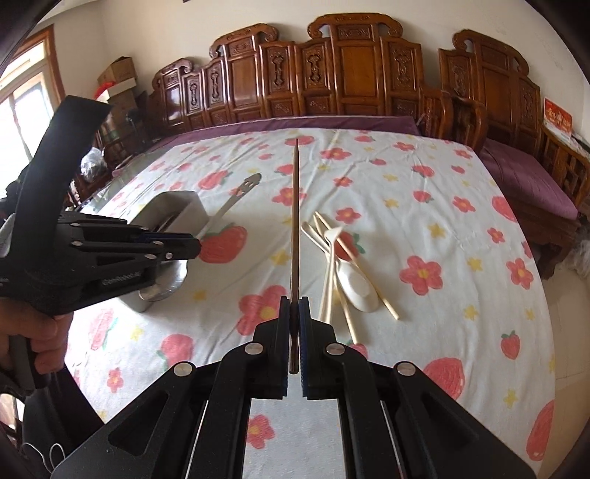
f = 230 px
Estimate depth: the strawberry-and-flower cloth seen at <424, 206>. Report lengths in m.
Roughly 0.309 m.

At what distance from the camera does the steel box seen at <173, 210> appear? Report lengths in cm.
It's 39.0 cm away.

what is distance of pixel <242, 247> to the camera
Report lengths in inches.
Maybe 12.1 in.

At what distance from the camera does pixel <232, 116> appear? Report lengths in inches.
50.8 in or so.

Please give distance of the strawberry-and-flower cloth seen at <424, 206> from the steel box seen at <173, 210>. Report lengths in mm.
roughly 442 mm

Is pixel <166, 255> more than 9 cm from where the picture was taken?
yes

